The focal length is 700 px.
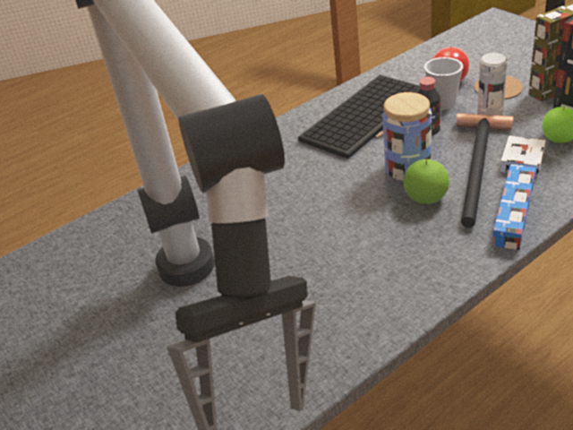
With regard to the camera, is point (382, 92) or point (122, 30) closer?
point (122, 30)

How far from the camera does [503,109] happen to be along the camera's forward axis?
4.804 ft

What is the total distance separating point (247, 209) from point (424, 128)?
2.265ft

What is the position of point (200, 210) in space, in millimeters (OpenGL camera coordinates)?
(-159, 8, -1323)

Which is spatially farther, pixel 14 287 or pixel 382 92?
pixel 382 92

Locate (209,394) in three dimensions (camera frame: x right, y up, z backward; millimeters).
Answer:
(-69, -161, -635)

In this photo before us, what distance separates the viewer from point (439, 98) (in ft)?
4.525

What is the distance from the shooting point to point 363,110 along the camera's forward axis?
1.500 meters

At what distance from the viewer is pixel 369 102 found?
1.521 metres

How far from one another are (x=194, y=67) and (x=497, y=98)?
34.58 inches

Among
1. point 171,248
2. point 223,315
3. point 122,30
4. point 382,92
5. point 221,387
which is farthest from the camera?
point 382,92

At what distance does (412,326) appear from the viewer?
3.411 ft

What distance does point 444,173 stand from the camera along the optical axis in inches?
47.96

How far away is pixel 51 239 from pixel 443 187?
0.717m

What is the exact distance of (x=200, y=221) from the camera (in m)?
1.298

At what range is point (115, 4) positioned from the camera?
78.2 cm

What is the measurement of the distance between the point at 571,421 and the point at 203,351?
142.1cm
